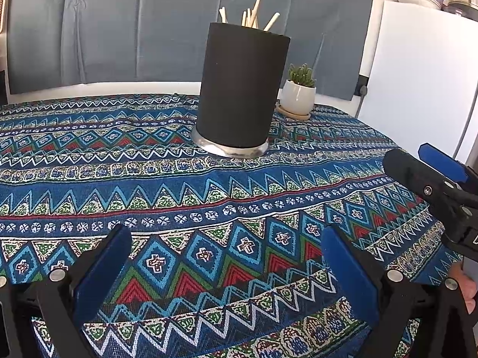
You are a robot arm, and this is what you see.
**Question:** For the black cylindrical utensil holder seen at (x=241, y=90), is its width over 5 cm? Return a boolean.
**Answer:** True

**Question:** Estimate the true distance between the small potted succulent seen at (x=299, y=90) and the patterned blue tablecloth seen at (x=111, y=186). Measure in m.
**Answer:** 0.414 m.

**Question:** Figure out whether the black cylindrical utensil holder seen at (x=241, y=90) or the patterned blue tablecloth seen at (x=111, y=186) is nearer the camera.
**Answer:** The patterned blue tablecloth.

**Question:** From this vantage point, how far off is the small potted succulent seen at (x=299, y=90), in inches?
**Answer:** 18.7 in.

